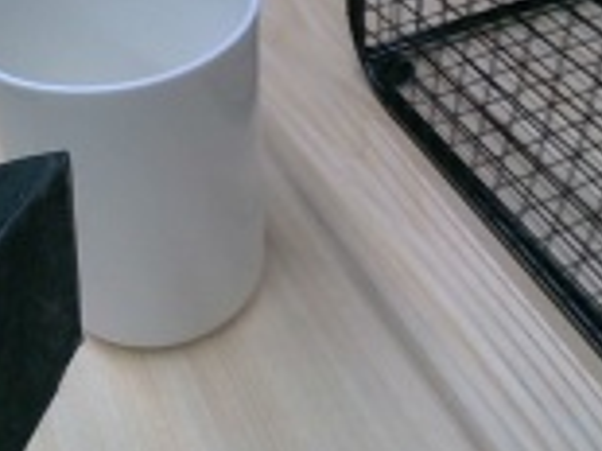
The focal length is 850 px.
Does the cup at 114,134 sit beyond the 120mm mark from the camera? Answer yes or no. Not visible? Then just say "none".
Yes.
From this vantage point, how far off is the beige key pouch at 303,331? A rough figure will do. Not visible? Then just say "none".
none
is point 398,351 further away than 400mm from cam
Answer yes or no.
No.
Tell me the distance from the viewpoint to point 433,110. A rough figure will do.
327mm.
